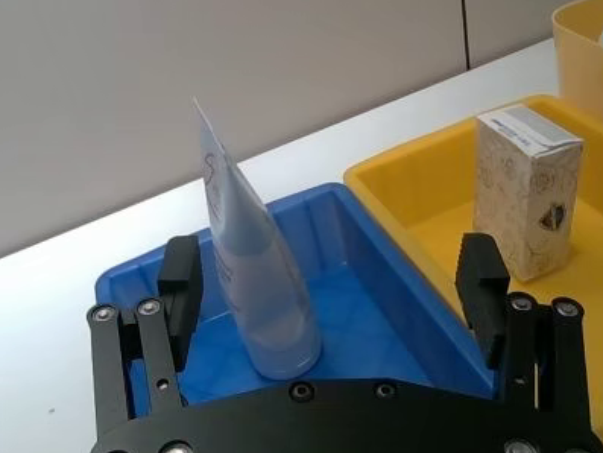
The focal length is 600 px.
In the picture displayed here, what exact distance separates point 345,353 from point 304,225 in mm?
92

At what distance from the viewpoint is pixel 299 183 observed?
0.539 meters

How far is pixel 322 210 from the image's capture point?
0.420m

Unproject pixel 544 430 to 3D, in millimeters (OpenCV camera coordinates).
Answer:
(45, 38, 113)

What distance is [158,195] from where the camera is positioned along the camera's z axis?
1.840 feet

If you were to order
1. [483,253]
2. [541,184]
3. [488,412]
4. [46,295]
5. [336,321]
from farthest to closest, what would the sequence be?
[46,295]
[336,321]
[541,184]
[483,253]
[488,412]

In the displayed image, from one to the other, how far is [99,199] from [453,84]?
0.388 metres

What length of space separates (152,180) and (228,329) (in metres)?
0.207

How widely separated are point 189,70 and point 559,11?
1.024 ft

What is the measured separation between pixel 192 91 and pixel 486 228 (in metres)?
0.286

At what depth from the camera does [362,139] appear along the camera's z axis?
58.4cm

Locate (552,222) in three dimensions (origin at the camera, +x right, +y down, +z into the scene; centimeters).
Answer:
(15.7, -0.3, 37.2)

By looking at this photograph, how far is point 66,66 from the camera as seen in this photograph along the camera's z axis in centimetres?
47.2

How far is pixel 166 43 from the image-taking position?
50.0cm

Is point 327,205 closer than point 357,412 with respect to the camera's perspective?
No

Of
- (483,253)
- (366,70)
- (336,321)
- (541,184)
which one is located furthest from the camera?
(366,70)

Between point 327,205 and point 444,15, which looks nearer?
point 327,205

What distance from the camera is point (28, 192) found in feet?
1.696

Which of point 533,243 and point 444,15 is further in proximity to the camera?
point 444,15

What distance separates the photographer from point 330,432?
11.5 centimetres

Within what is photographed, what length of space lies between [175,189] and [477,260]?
0.455 m

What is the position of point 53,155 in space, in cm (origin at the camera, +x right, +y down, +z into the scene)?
(-21.2, -6.1, 51.0)

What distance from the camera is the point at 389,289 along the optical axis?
36.1 centimetres
